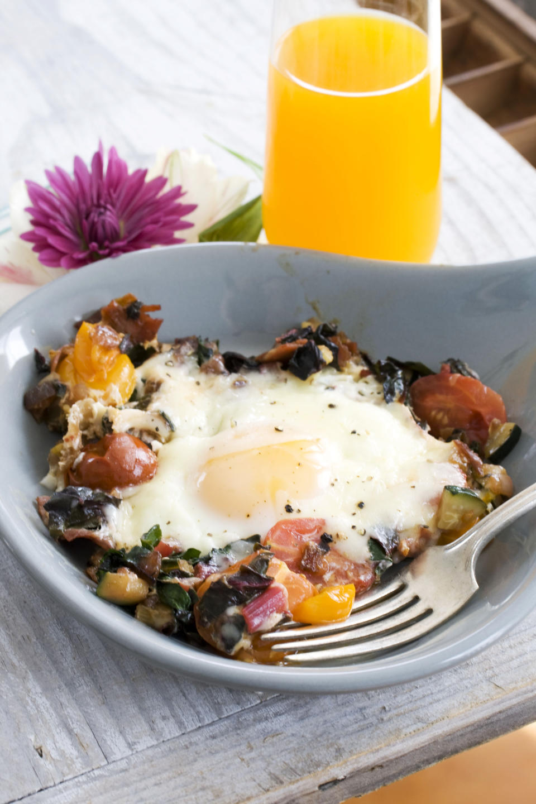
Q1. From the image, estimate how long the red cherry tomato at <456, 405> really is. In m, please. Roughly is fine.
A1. Probably 0.03 meters.

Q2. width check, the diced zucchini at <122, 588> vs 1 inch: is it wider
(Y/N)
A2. N

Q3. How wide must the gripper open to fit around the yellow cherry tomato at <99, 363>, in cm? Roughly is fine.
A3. About 3 centimeters.

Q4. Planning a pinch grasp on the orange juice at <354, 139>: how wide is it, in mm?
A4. roughly 62 millimeters

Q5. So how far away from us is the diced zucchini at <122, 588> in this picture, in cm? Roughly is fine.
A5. The camera is 36 centimeters from the diced zucchini at <122, 588>.

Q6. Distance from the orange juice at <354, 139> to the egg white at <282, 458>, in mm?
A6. Estimated: 126 millimeters.

